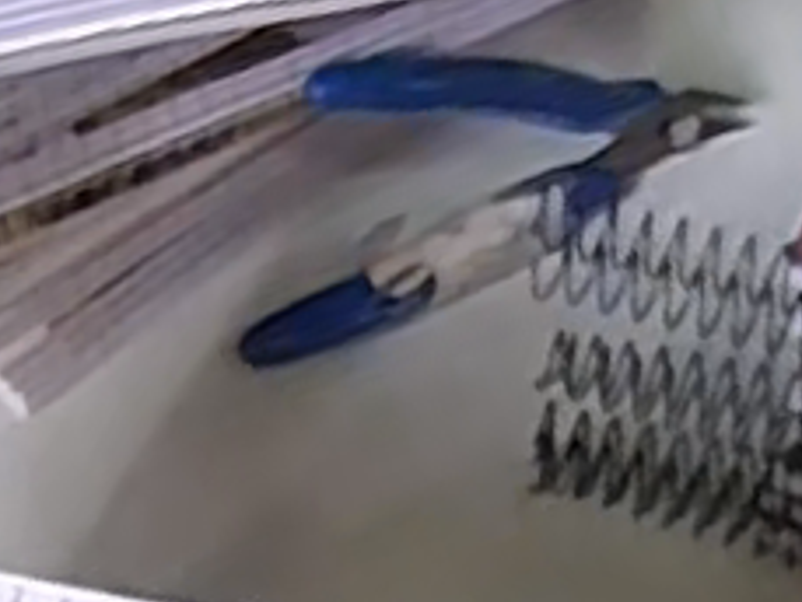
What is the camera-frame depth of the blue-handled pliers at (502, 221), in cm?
42.6
